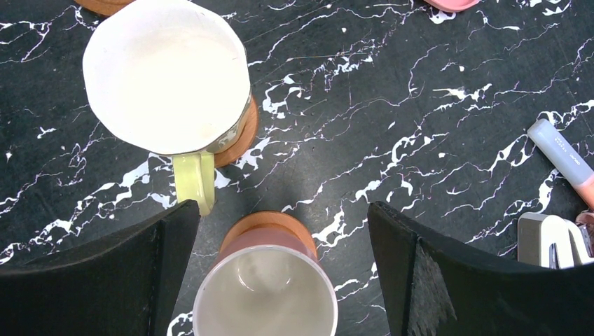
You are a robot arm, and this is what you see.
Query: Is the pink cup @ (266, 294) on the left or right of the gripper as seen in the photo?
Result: left
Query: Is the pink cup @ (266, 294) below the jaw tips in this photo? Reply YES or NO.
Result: YES
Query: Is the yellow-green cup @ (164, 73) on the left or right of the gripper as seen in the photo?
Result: left
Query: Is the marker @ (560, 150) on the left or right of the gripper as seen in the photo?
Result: right
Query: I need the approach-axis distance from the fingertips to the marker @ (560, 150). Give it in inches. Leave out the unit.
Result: 4.8
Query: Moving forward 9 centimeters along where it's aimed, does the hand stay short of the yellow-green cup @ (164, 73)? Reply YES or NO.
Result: NO
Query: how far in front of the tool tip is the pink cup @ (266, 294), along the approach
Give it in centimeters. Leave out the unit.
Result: 0.8
